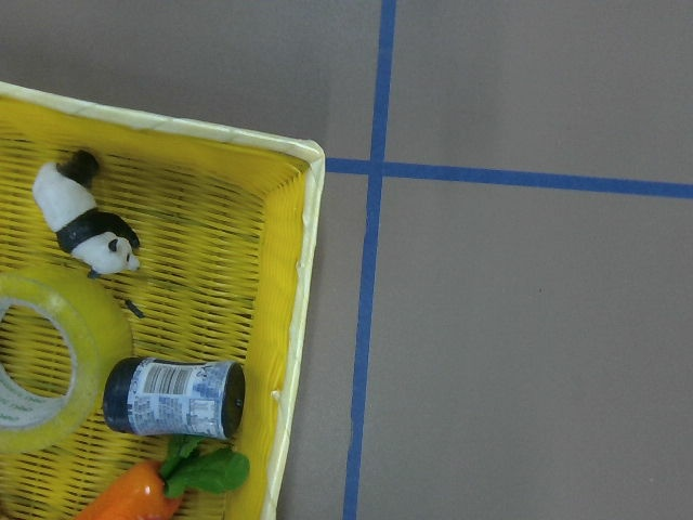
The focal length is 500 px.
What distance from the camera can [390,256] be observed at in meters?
0.358

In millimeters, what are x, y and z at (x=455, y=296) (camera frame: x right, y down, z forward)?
(78, 27, 361)

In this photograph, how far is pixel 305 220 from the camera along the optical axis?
284 millimetres

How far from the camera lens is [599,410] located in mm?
369

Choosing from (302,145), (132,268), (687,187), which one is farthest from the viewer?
(687,187)

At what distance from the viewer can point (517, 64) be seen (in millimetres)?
350

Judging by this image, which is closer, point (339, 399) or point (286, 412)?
point (286, 412)

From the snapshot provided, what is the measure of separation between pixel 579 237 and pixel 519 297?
6.1 cm

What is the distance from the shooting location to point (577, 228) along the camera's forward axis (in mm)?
360

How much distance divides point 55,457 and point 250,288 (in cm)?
18.8

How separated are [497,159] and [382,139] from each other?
0.272ft

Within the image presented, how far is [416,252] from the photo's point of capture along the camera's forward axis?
358 mm

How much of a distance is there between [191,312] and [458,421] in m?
0.209

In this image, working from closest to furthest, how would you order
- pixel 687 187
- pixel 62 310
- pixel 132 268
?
pixel 62 310
pixel 132 268
pixel 687 187

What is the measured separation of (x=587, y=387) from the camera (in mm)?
368

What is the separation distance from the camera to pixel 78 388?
1.014ft

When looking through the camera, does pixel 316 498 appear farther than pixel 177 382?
Yes

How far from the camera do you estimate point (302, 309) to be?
0.288 meters

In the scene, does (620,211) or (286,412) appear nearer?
(286,412)

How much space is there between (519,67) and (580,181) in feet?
0.301

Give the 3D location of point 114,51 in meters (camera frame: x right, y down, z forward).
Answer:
(-0.160, -0.143, 0.343)

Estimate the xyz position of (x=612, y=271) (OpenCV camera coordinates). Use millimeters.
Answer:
(193, 9, 363)

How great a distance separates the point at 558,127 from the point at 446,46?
0.098m
